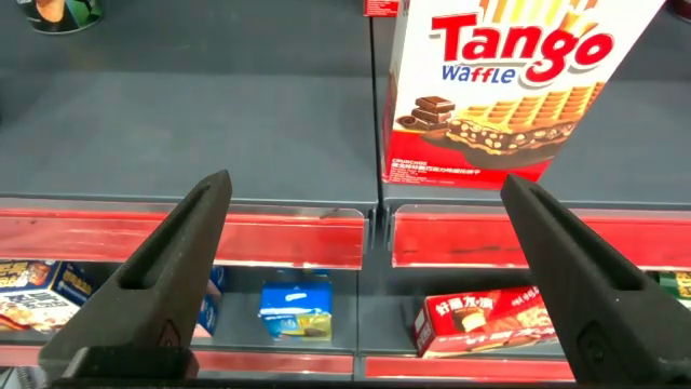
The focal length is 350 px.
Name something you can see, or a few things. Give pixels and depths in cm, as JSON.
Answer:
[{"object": "blue packet", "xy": [296, 308], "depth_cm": 47.0}, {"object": "red box", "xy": [487, 318], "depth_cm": 47.7}, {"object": "red price rail", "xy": [292, 238], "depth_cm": 23.3}]

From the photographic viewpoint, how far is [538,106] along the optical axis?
0.175 meters

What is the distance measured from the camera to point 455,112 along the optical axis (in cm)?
18.3

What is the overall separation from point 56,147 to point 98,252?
0.087m

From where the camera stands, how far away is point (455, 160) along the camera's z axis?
212mm

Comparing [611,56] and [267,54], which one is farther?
[267,54]

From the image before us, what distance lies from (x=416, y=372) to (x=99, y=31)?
61.0 centimetres

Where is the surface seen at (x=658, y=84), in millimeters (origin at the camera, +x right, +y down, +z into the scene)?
(269, -94, 296)

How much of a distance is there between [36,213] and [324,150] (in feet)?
0.644

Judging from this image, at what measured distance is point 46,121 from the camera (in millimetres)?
277

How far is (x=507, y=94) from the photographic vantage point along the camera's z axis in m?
0.171

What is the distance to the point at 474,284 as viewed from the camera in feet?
2.017

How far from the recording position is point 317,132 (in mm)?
268

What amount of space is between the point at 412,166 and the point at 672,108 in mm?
233

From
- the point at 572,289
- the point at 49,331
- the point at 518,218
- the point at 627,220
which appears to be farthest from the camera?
the point at 49,331

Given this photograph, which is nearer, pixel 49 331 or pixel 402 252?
pixel 402 252

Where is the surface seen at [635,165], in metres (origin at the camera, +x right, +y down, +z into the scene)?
(0.206, -0.021, 0.245)

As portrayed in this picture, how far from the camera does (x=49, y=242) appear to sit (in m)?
0.244
